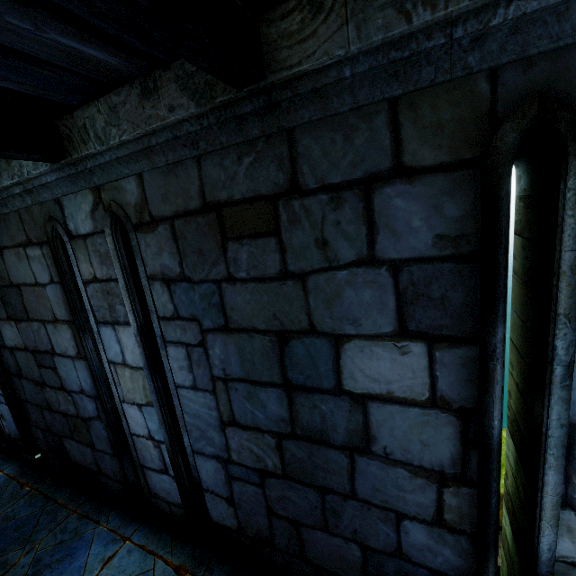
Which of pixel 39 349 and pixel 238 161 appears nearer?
pixel 238 161

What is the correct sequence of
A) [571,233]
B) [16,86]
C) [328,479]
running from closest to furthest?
[571,233] < [16,86] < [328,479]

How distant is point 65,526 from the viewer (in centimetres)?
370

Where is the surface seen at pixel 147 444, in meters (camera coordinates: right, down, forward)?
(-1.61, 1.79, 3.30)

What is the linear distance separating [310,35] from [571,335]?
1.89 meters

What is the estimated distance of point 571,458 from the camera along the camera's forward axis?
153 centimetres

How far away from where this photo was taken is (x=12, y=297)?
371 centimetres

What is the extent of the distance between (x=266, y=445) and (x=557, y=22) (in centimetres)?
299

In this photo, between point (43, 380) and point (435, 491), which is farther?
point (43, 380)

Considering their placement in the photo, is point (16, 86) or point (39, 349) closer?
point (16, 86)

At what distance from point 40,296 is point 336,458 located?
3.72 meters

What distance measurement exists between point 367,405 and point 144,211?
2257mm

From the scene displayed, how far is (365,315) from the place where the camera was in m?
1.79

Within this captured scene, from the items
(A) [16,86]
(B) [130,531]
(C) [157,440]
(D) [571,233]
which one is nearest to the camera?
(D) [571,233]

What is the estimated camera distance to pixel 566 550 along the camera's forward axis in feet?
5.44

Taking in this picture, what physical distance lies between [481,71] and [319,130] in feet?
2.49

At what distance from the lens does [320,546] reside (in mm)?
2527

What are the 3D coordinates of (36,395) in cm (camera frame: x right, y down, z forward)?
(-368, 158, 422)

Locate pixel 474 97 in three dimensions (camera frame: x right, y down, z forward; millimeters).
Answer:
(843, -860, 1301)

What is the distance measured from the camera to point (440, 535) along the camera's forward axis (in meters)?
1.99

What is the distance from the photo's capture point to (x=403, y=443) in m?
1.92

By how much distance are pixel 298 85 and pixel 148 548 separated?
470 centimetres

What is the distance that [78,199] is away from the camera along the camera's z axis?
8.63 ft
